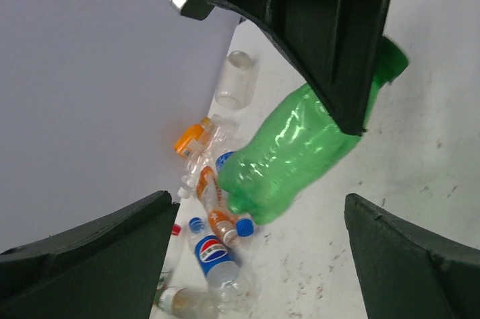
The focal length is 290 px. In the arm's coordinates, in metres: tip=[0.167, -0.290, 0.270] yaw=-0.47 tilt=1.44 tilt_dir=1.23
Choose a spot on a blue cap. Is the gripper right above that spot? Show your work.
Blue cap: pixel (244, 225)
Spot straight below the gripper: (430, 265)
Offset right in the image ≈ -0.263 m
Offset up in the image ≈ 0.090 m
Image right, in the arm's axes = (cos(yaw), sin(yaw)) = (cos(-0.47), sin(-0.47)) = (0.892, -0.453)
Image up, in the arm's axes = (-sin(yaw), cos(yaw)) = (0.453, 0.892)
Move = offset right * image right + offset up * image up = -0.263 * (0.892, -0.453) + 0.090 * (0.453, 0.892) = (-0.194, 0.199) m
Target = tip + move = (0.167, -0.290) + (-0.194, 0.199) = (-0.027, -0.091) m
Distance to move = sqrt((-0.194)^2 + 0.199^2) = 0.278 m
Lined up (within 0.02 m)? 0.278 >= 0.02, so no
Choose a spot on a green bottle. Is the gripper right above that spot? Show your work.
Green bottle: pixel (299, 144)
Spot straight below the gripper: (430, 265)
Offset right in the image ≈ -0.004 m
Offset up in the image ≈ 0.055 m
Image right, in the arm's axes = (cos(yaw), sin(yaw)) = (cos(-0.47), sin(-0.47)) = (0.892, -0.453)
Image up, in the arm's axes = (-sin(yaw), cos(yaw)) = (0.453, 0.892)
Move = offset right * image right + offset up * image up = -0.004 * (0.892, -0.453) + 0.055 * (0.453, 0.892) = (0.021, 0.051) m
Target = tip + move = (0.167, -0.290) + (0.021, 0.051) = (0.188, -0.239) m
Distance to move = sqrt(0.021^2 + 0.051^2) = 0.055 m
Lined up (within 0.02 m)? 0.055 >= 0.02, so no
